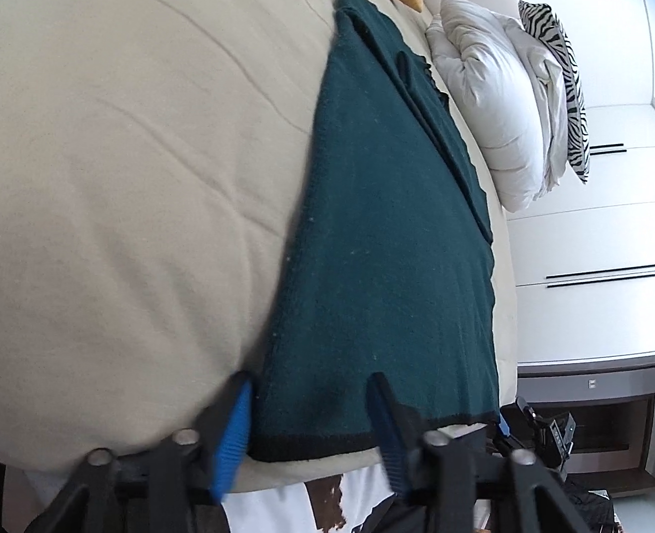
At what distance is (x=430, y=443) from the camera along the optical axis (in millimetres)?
72

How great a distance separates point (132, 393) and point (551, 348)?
6.676ft

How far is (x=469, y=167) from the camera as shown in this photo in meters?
0.54

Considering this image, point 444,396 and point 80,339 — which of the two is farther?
point 444,396

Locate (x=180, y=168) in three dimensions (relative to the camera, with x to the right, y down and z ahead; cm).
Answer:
(-4.9, -3.4, 9.2)

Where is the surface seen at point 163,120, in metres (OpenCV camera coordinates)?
(-0.056, -0.052, 0.087)

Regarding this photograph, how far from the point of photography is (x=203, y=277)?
95 mm

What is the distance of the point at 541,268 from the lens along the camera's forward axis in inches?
64.68

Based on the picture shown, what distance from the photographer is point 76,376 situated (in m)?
0.06

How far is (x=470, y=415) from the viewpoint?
28.1 centimetres

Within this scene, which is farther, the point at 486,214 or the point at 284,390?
the point at 486,214

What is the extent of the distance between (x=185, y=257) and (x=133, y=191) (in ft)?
0.09

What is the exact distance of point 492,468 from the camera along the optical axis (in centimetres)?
6.2

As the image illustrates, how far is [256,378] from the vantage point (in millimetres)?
107

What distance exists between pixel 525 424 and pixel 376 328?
42.7 centimetres

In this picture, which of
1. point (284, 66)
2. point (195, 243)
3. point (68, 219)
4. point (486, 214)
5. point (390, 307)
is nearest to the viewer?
point (68, 219)

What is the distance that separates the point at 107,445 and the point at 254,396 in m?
0.06

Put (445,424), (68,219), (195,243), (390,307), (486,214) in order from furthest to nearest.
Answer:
1. (486,214)
2. (445,424)
3. (390,307)
4. (195,243)
5. (68,219)

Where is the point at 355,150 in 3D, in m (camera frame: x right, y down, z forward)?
(0.018, -0.075, 0.188)

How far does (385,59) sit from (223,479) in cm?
35.8

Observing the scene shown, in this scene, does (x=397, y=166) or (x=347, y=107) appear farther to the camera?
(x=397, y=166)

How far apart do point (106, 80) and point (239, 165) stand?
0.06 m

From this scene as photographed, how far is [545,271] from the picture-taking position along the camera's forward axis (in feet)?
5.33
